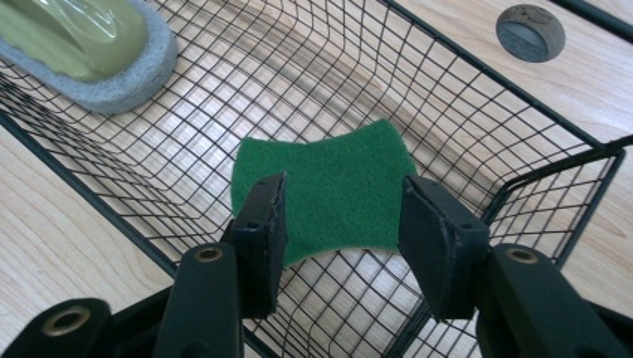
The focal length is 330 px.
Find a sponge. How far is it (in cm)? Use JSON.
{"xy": [345, 170], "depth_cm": 17.6}
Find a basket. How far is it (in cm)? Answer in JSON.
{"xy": [297, 70], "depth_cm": 22.2}
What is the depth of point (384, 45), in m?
0.228
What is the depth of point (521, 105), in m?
0.217
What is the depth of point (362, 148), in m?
0.180
